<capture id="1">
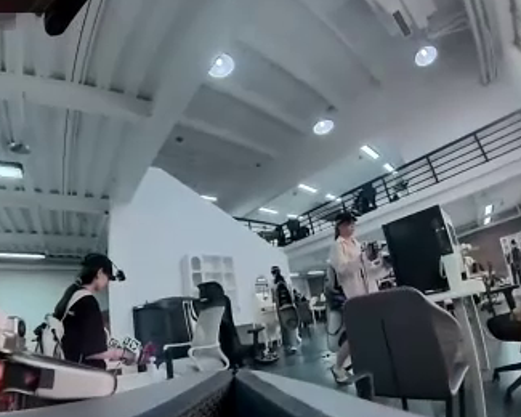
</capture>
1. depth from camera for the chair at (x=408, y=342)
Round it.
0.7 m
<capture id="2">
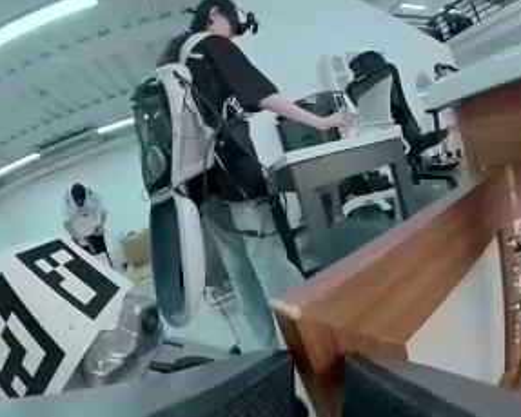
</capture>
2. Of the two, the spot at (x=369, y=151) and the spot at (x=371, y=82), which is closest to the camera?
the spot at (x=369, y=151)
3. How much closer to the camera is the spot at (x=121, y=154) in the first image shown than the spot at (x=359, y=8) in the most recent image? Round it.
1.2 m
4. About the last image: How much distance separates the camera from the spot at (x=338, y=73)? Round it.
3.5 m
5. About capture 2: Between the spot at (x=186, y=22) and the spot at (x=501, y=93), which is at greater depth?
the spot at (x=186, y=22)
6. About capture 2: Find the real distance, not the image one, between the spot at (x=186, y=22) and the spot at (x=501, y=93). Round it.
3.7 m
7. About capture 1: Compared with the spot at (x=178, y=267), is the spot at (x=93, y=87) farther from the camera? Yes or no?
no
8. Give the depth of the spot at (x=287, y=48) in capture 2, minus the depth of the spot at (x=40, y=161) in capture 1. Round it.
1.2 m
